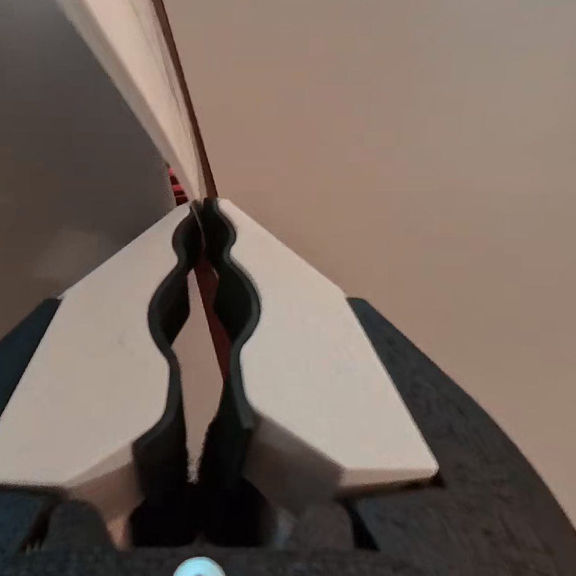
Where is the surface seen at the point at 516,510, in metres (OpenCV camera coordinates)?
(0.027, 0.028, 0.068)

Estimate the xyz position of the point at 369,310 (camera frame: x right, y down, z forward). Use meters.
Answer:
(0.014, 0.004, 0.099)

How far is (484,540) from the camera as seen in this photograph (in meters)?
0.064

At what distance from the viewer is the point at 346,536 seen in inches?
2.40

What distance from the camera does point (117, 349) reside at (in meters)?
0.081

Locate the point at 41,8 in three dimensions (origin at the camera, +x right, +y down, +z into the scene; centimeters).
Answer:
(-11.5, -12.9, 19.7)

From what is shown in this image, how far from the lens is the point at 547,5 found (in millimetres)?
388

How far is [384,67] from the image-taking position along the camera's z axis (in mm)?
290

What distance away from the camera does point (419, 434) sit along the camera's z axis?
76mm

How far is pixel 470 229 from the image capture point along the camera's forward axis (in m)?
0.284

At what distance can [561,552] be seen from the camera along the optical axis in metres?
0.065

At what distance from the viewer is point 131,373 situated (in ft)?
0.254
